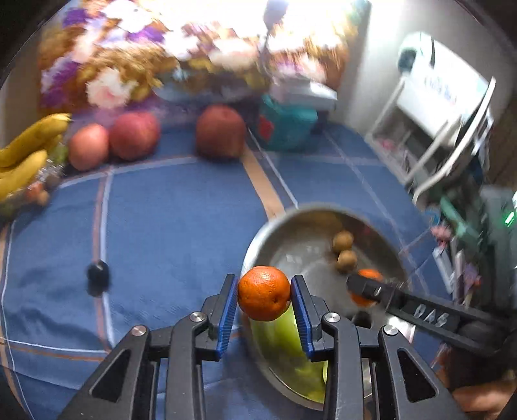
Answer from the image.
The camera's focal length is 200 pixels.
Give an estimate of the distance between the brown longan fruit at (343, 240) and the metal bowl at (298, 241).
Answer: About 0.058 metres, straight-line.
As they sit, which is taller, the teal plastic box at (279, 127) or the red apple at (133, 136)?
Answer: It's the teal plastic box.
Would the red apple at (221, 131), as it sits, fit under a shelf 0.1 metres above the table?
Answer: Yes.
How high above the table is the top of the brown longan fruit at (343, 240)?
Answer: It reaches 0.021 metres.
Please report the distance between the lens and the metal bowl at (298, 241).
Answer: It's roughly 0.226 metres from the lens.
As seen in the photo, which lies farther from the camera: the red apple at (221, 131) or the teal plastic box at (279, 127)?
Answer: the teal plastic box
